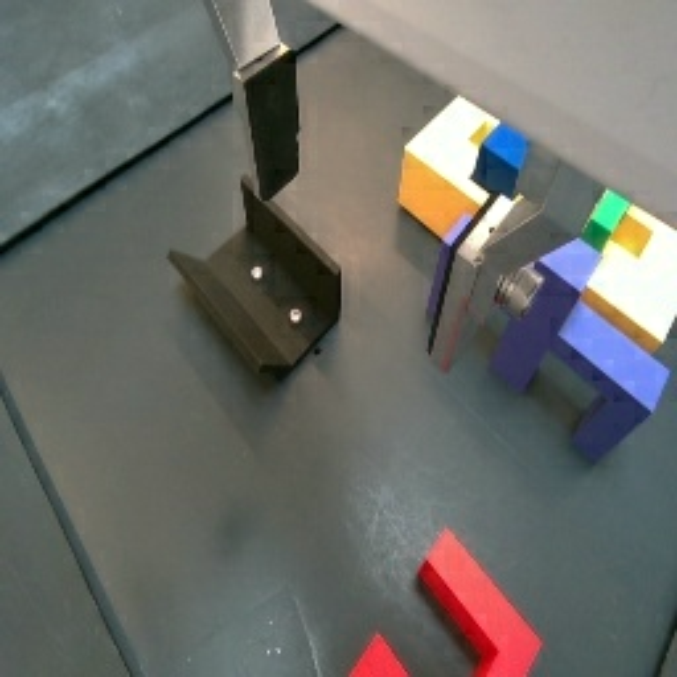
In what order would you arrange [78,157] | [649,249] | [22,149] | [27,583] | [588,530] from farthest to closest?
[78,157] > [22,149] > [649,249] > [588,530] > [27,583]

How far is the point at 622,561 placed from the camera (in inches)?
10.80

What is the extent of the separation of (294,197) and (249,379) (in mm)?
164

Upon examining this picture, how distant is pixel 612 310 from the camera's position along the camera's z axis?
0.301m

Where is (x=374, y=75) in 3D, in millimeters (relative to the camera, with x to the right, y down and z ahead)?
(55, -249, 518)

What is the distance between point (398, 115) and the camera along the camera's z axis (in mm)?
483

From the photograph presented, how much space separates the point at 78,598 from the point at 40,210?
29.1cm

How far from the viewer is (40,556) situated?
0.259 m

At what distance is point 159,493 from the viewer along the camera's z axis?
29.3 cm

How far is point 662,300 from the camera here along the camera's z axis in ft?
0.983

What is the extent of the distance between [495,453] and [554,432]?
5.0 centimetres

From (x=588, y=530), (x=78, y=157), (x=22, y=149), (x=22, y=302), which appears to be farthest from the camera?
(x=78, y=157)

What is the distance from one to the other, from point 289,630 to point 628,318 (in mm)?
285

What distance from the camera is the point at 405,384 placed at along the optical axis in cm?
33.1

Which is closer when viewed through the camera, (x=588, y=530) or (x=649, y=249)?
(x=588, y=530)

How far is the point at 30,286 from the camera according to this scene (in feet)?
1.223

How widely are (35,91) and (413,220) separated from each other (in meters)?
0.376

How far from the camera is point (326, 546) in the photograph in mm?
279

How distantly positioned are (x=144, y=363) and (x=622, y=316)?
36.9 cm

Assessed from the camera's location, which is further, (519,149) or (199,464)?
(519,149)

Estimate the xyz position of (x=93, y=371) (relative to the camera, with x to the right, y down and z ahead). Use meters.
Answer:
(-0.194, 0.021, 0.335)

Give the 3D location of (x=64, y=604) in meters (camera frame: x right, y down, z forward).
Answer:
(-0.162, 0.122, 0.249)

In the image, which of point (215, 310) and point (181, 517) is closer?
point (181, 517)
